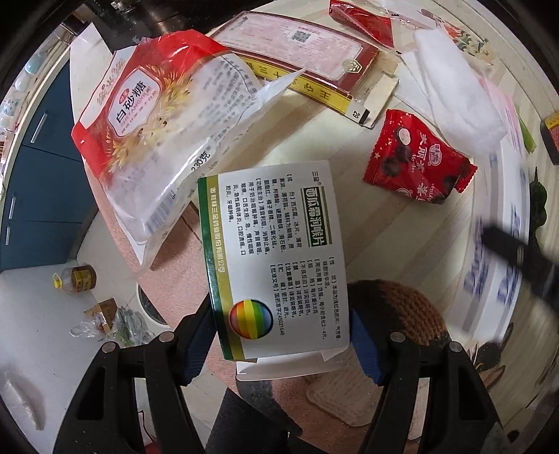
**Tell me the distance between the camera and the point at column 252, row 291. Answer in a sentence.**
That's 9.5 centimeters.

**Please report the distance between the lens and the point at column 161, row 299. Tell me briefly.**
Depth: 15.6 centimeters.

**Distance of the point at column 309, row 409 from the lens? Answer in a sentence.**
It's 14.7 centimeters away.

**How far into the scene is the point at column 360, row 226, counting from the camera? Tell me briefly.**
Around 14.5 centimeters.

**Tell me how far into the scene the point at column 294, row 131 sits, measured from the camera. Answer in a sentence.**
I'd estimate 14.4 centimeters.

**Let me know the depth of the point at column 188, row 96. Tell me briefly.**
Looks like 14.8 centimeters.

**camera to the point at column 231, row 373 distance pls
Tell me briefly.**
15.1 centimeters, roughly.

